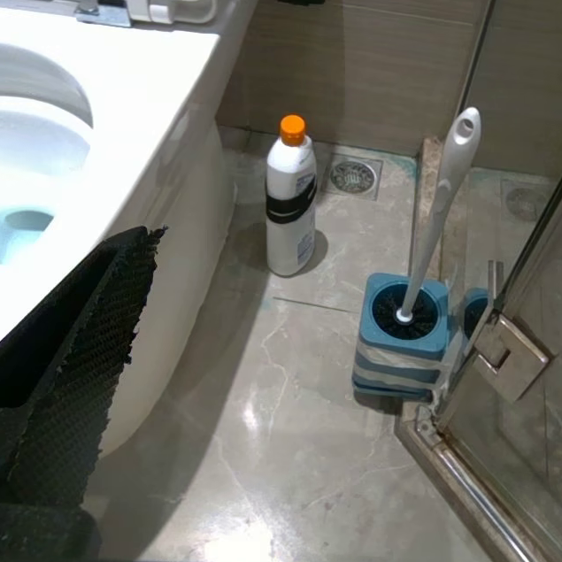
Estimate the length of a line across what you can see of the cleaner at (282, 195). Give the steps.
True span: about 6.8 cm
Edges: (266, 195), (314, 196)
Span in pixels = sqrt((314 - 266)^2 + (196 - 195)^2) = 48 px
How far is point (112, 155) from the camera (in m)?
0.466
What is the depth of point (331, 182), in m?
1.026
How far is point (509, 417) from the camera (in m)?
0.531
